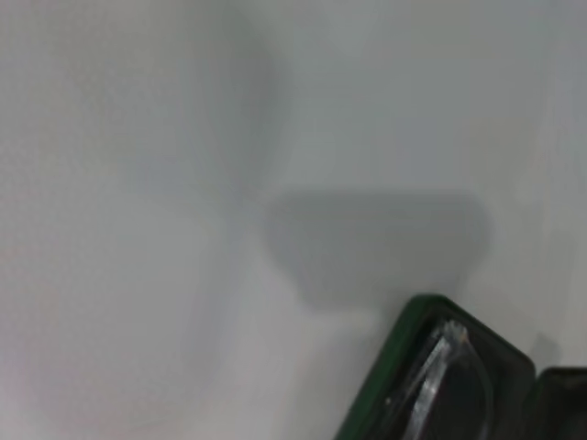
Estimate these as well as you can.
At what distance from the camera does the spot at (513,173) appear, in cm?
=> About 26.6 cm
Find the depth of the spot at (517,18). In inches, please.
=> About 10.7 in
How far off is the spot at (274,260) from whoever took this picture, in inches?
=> About 8.7 in
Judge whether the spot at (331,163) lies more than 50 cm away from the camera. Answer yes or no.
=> No
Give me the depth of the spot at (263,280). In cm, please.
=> About 21.8 cm
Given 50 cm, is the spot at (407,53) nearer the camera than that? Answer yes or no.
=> Yes
